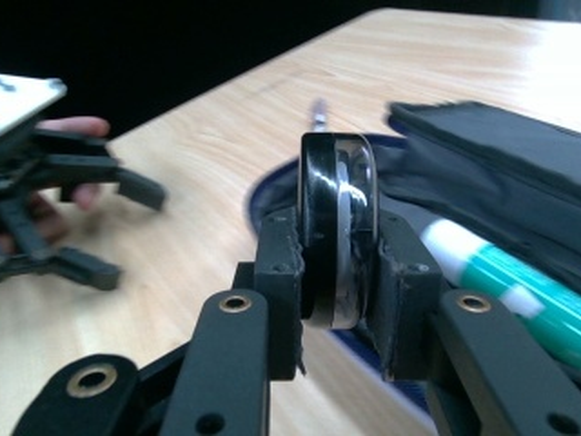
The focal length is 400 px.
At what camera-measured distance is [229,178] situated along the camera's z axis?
0.33 m

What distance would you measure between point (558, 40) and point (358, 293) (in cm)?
41.3

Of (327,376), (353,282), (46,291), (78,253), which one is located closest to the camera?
(353,282)

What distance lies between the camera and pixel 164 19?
0.66 m

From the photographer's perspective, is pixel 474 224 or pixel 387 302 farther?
pixel 474 224

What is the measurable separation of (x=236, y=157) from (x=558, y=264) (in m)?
0.26

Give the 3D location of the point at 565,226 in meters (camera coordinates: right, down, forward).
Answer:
(0.122, 0.004, 0.172)

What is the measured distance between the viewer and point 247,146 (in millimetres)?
369

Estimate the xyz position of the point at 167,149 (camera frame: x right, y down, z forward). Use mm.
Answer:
(-126, -70, 410)

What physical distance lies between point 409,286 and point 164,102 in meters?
0.71

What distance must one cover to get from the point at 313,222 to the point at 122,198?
31.1 cm

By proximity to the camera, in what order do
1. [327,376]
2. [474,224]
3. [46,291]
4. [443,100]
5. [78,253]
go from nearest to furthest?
[327,376]
[474,224]
[78,253]
[46,291]
[443,100]

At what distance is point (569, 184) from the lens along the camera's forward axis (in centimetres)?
16.2

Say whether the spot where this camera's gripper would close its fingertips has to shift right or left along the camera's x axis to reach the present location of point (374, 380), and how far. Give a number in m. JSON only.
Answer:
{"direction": "right", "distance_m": 0.027}

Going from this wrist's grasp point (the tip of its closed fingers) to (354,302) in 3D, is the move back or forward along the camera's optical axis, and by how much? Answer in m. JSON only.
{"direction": "back", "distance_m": 0.022}

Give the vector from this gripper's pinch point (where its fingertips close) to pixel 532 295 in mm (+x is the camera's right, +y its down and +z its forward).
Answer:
(84, 24, 40)

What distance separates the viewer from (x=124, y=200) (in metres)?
0.35

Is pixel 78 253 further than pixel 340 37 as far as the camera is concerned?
No

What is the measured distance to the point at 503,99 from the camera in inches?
12.52

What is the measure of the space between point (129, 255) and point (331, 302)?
0.784 ft

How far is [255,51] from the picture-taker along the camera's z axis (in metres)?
0.78

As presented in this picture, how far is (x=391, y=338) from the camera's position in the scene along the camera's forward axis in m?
0.08

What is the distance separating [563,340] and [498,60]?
1.038 ft

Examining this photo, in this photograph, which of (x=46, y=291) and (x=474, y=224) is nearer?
(x=474, y=224)

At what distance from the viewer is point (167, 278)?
0.26 m

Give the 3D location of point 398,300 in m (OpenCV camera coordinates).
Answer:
(0.021, 0.016, 0.075)

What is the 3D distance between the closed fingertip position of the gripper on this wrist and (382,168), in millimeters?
160
